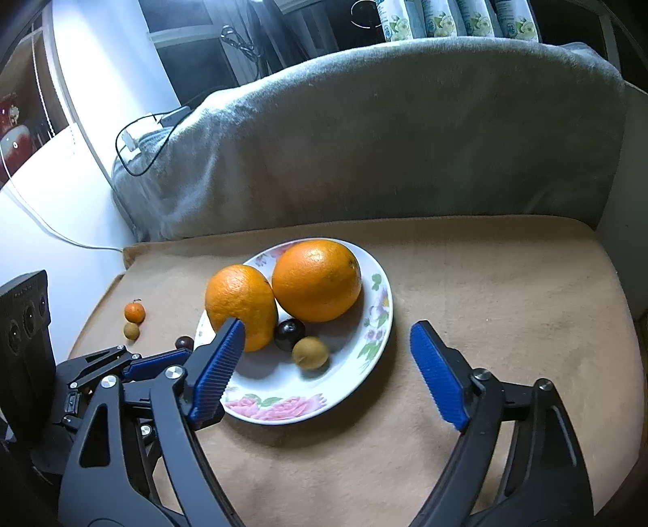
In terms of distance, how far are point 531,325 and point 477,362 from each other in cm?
5.6

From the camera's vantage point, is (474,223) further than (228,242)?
No

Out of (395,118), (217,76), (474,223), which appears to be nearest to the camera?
(395,118)

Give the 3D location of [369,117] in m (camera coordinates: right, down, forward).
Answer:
(0.038, -0.119, 0.189)

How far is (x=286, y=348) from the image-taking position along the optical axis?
18.7cm

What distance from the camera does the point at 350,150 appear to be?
0.22 metres

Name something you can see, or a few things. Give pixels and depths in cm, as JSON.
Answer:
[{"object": "dark plum", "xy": [288, 333], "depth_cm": 18.6}, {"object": "flowered white plate", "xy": [357, 377], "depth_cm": 14.0}, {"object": "small brown fruit", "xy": [310, 353], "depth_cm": 16.6}, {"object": "beige cushion", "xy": [506, 292], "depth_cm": 16.5}]

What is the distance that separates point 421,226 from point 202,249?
1.076 feet

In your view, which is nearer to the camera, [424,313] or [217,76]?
[424,313]

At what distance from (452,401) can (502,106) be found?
8.25 inches

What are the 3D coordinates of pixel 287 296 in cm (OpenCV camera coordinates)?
(-2.7, 2.8, 17.8)

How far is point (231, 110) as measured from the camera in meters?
0.21

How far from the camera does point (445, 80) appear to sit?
5.64 inches

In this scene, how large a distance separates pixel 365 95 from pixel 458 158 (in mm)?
98

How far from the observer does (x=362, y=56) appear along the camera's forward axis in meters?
0.15

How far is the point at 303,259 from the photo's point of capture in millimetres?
178

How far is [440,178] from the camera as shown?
208mm

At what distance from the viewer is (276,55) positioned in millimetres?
795
